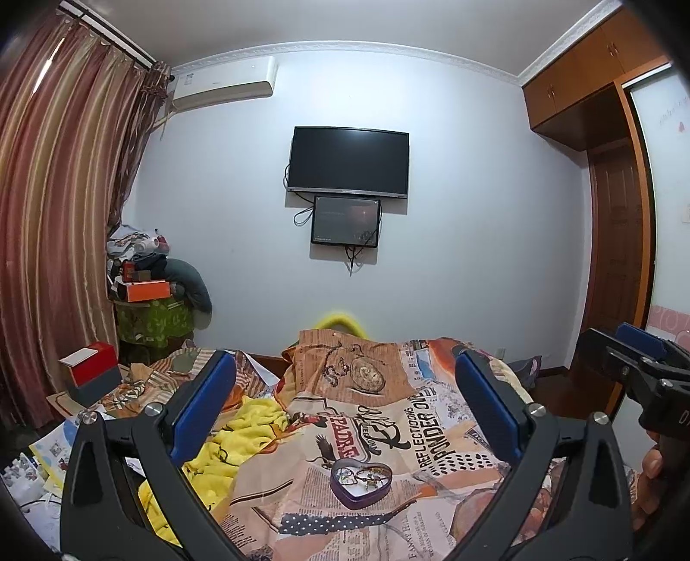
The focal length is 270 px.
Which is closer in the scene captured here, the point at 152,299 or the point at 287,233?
the point at 152,299

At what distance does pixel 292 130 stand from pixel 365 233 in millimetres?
862

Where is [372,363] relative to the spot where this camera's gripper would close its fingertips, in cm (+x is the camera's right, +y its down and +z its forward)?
(9.3, 26.2, 76.3)

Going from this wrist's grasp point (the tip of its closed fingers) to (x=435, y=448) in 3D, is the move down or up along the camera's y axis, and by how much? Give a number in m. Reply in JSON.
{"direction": "down", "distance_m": 0.302}

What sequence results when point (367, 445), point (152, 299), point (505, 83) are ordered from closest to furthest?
point (367, 445) → point (152, 299) → point (505, 83)

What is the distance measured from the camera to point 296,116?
1540 mm

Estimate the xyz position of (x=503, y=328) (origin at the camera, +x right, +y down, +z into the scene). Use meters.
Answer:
(1.168, 0.368, 1.698)

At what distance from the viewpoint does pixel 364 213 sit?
5.044 feet

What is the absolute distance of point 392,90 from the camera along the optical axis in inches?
59.23

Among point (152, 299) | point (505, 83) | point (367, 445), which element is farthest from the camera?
point (505, 83)

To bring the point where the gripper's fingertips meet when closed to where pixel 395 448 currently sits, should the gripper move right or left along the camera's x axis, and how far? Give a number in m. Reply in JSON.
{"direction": "right", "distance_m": 0.097}

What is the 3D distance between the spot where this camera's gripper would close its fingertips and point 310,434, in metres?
0.43

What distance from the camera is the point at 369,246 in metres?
1.57

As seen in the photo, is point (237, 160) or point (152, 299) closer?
point (152, 299)

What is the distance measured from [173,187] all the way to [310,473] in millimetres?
2024

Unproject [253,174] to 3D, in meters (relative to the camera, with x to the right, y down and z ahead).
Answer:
(-0.610, -0.687, 1.591)

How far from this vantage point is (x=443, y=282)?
65.39 inches

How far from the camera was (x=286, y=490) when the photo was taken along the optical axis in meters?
0.31

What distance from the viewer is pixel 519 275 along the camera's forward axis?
5.408 ft

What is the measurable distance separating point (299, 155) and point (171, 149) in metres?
1.11

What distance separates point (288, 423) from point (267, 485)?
26.7 centimetres

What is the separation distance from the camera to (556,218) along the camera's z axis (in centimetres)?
159.0

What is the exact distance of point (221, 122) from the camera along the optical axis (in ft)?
5.08

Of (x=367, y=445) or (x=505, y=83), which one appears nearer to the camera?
(x=367, y=445)

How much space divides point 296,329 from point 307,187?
905 mm

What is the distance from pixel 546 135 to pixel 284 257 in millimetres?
2311

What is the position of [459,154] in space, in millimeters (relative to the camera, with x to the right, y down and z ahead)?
(779, -848, 1556)
